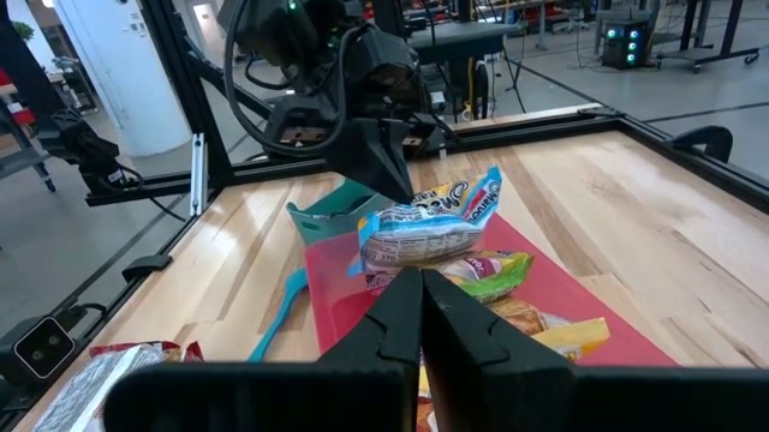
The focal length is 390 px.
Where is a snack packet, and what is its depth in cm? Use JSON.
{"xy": [423, 232], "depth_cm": 29.4}
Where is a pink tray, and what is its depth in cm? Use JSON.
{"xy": [550, 289], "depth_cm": 28.1}
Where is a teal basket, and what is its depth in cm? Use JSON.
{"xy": [329, 217], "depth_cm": 44.2}
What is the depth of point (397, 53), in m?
0.330
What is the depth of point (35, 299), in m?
2.151
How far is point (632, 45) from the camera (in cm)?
419.9
